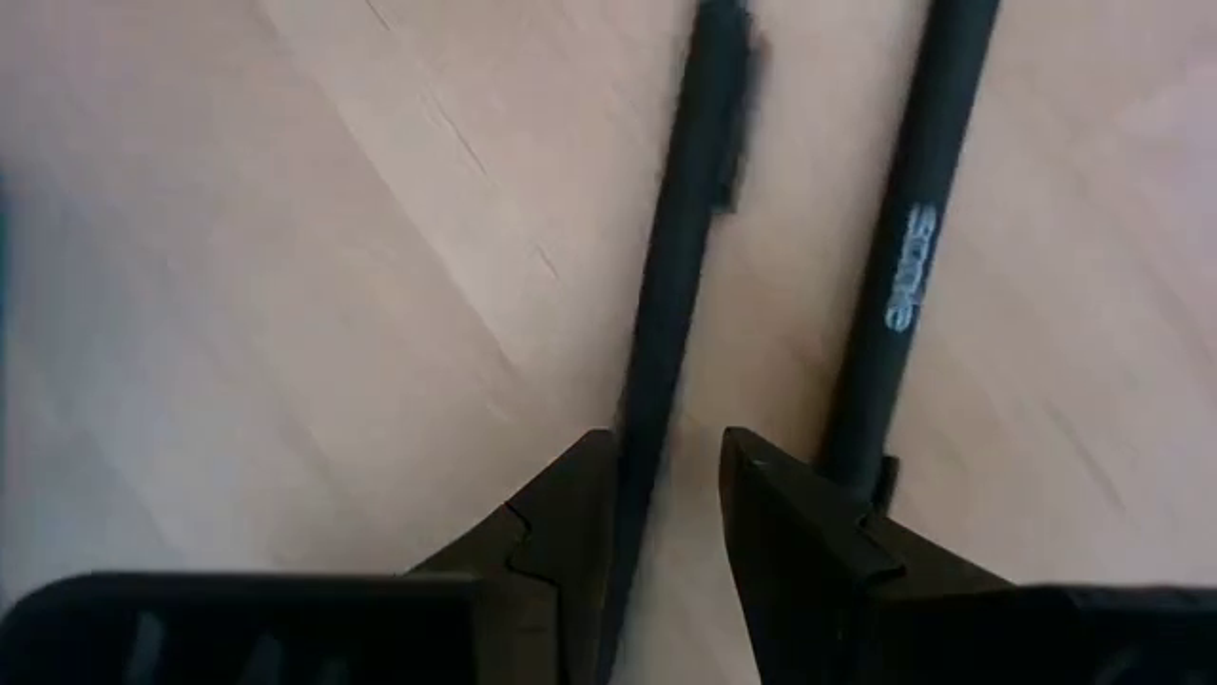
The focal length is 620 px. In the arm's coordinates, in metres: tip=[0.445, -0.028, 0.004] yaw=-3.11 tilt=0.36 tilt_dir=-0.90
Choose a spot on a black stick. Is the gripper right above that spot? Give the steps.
Black stick: pixel (670, 307)
Spot straight below the gripper: (673, 450)
Gap right in the picture ≈ 0.000 m
Gap up in the picture ≈ 0.026 m
Picture right, in the arm's axes = (cos(yaw), sin(yaw)) = (cos(-3.11), sin(-3.11)) = (-1.000, -0.032)
Picture up, in the arm's axes = (-sin(yaw), cos(yaw)) = (0.032, -1.000)
Move = gap right × picture right + gap up × picture up = 0.000 × (-1.000, -0.032) + 0.026 × (0.032, -1.000) = (0.001, -0.026) m
New position = tip + move = (0.445, -0.028) + (0.001, -0.026) = (0.446, -0.054) m
Distance to move = √(0.001² + (-0.026)²) = 0.026 m
Lined up (within 0.02 m)? 0.026 ≥ 0.02, so no
